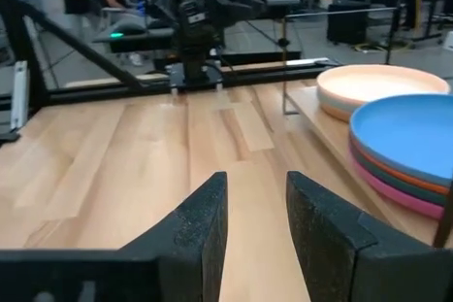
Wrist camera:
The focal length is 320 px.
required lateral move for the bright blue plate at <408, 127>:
Right.
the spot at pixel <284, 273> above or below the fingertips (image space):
Below.
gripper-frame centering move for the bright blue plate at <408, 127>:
Right: 204 mm, then down: 76 mm.
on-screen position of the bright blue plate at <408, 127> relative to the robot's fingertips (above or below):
Above.
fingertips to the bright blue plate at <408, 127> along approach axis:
261 mm.
